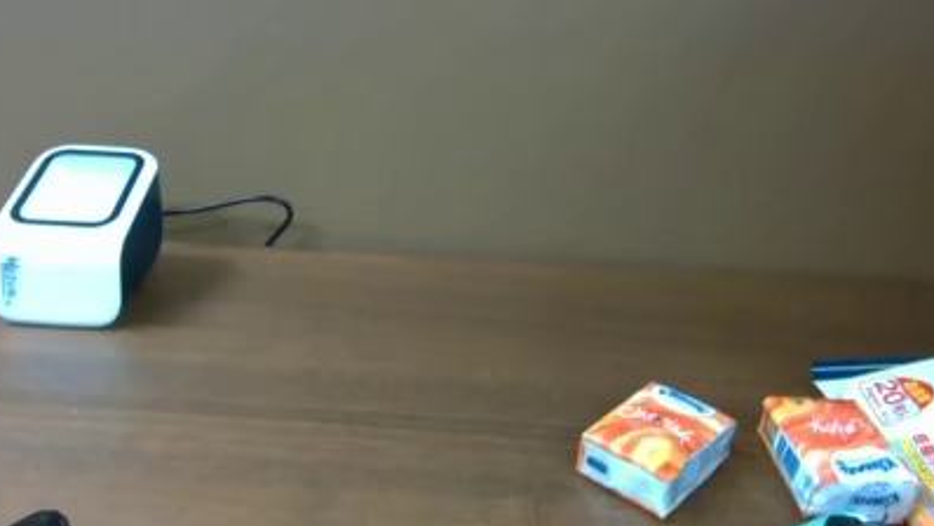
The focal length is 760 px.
[request] width of the orange box at (653, 447) (inches)? Use a full sentence.
[reply] In reality, the orange box at (653, 447) is 2.3 in wide.
[request] How far into the scene is the orange box at (653, 447), counting from the camera (inches)? Use a full sentence.
[reply] The z-distance from the camera to the orange box at (653, 447) is 14.8 in.
